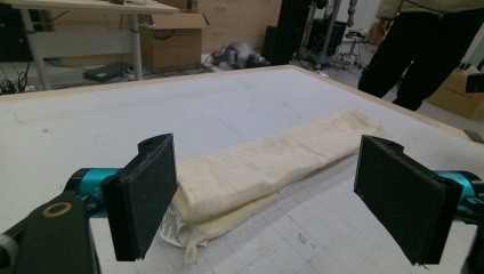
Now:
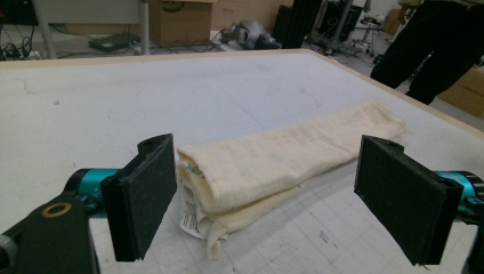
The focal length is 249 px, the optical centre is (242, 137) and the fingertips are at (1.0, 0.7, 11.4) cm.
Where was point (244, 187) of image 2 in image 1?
[220, 195]
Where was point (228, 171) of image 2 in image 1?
[206, 181]
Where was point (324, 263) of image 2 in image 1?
[302, 263]
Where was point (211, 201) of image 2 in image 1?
[188, 209]
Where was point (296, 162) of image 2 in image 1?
[272, 169]
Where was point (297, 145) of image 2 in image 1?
[275, 154]
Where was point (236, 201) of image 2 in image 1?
[212, 208]
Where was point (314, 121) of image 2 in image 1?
[293, 131]
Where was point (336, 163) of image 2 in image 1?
[313, 169]
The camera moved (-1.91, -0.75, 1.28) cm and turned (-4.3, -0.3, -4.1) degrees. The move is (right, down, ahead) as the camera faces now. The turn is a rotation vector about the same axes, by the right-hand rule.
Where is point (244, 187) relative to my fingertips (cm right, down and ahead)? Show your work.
Match in image 1: (220, 195)
Lens distortion: small
With the camera's turn undone = (220, 195) rotated by (4.3, 0.3, 4.1) degrees = (218, 174)
Disparity in x = 218 - 244 = -26 px
Pixels from centre = 218 - 242 = -24 px
Depth = (focal length · move right - pixels from centre · move ahead) / disparity = (249 · (-1.91) - (-24) · 1.28) / (-26) = (-475.59 - (-30.72)) / (-26) = -444.87 / (-26) = 17.1 cm
Right of the camera = (x - centre x) · depth / focal length = (244 - 242) · 17.1 / 249 = 0.1 cm
Down from the camera = (y - centre y) · depth / focal length = (187 - 137) · 17.1 / 249 = 3.4 cm
From the fingertips = (right, down, depth) - fingertips = (0.1, 3.4, 17.1) - (1.0, 0.7, 11.4) = (-0.9, 2.7, 5.7) cm
Between the fingers? no
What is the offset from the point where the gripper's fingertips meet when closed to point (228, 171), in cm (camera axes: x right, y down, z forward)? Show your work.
Match in image 1: (206, 181)
Lens distortion: small
With the camera's turn undone = (206, 181) rotated by (4.3, 0.3, 4.1) degrees = (205, 159)
Disparity in x = 205 - 228 = -23 px
Pixels from centre = 205 - 242 = -37 px
Depth = (focal length · move right - pixels from centre · move ahead) / disparity = (249 · (-1.91) - (-37) · 1.28) / (-23) = (-475.59 - (-47.36)) / (-23) = -428.23 / (-23) = 18.6 cm
Right of the camera = (x - centre x) · depth / focal length = (228 - 242) · 18.6 / 249 = -1.0 cm
Down from the camera = (y - centre y) · depth / focal length = (171 - 137) · 18.6 / 249 = 2.5 cm
From the fingertips = (right, down, depth) - fingertips = (-1.0, 2.5, 18.6) - (1.0, 0.7, 11.4) = (-2.0, 1.8, 7.2) cm
Between the fingers? no
